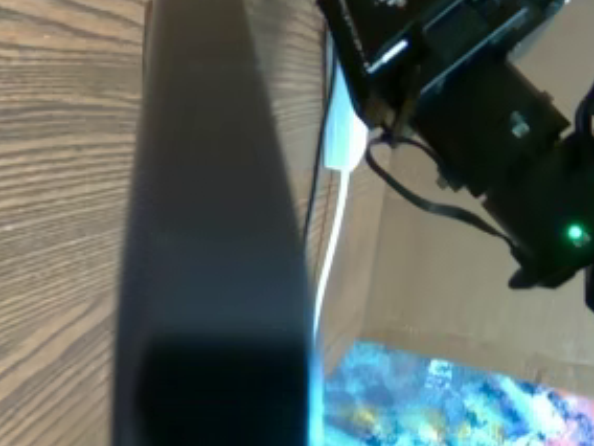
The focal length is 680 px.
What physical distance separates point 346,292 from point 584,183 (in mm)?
520

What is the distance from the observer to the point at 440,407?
1037 mm

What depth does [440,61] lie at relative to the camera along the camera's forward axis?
348 millimetres

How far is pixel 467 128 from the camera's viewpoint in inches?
14.43

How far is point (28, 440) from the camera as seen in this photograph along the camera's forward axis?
0.895ft

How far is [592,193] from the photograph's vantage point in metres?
0.354

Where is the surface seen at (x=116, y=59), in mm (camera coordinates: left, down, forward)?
(79, -72, 294)

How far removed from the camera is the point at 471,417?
102.7 centimetres

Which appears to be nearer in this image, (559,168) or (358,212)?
(559,168)

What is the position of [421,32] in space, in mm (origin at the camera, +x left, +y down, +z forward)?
(-56, -90, 349)

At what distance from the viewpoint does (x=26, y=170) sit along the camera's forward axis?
24.6cm

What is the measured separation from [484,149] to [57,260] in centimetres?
21.6

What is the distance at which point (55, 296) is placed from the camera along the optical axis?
0.911ft

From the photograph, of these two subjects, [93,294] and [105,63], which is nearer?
[105,63]

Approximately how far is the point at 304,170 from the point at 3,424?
37.9 centimetres

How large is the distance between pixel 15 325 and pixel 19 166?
6.4cm

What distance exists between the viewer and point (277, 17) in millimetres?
469

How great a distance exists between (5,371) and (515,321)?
83.7 centimetres

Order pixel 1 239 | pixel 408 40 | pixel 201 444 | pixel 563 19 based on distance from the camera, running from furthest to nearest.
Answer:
1. pixel 563 19
2. pixel 408 40
3. pixel 1 239
4. pixel 201 444

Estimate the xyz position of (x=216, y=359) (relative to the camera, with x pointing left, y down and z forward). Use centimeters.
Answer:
(0.6, 0.9, 4.6)

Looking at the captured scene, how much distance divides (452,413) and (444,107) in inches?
29.86

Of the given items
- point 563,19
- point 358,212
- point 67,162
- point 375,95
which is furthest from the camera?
point 563,19

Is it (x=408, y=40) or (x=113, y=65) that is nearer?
(x=113, y=65)
